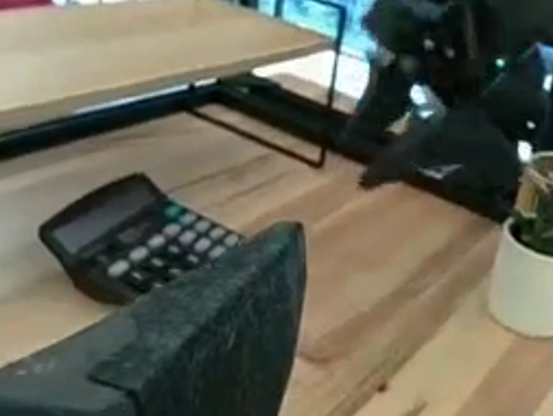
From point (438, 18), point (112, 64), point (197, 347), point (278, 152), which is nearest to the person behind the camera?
point (197, 347)

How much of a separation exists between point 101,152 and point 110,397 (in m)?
0.73

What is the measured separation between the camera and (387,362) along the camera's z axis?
517mm

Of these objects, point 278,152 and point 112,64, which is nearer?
point 112,64

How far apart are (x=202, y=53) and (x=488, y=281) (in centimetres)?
31.8

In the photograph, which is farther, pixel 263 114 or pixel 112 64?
pixel 263 114

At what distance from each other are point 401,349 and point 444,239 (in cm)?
17.7

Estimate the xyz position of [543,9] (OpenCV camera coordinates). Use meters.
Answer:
(0.165, -0.122, 0.410)

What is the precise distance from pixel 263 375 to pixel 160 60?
511 mm

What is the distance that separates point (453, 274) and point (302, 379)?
19.4 cm

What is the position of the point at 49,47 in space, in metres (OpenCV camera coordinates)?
(-0.171, -0.125, 0.580)

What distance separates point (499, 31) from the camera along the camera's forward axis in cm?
45.6

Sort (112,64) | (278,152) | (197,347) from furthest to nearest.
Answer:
(278,152) → (112,64) → (197,347)

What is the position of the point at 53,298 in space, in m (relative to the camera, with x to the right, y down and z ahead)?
(-0.155, 0.064, 0.557)

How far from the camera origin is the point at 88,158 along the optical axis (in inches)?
30.02

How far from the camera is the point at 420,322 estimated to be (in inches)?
21.96

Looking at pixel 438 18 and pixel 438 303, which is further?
pixel 438 303

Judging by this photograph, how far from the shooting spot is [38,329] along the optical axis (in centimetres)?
52.7

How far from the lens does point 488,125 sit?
1.448 ft

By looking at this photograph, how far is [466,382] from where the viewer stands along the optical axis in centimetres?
50.1

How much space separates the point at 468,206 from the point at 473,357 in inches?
9.79

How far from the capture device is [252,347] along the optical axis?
95 millimetres

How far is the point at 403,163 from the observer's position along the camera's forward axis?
50.0cm
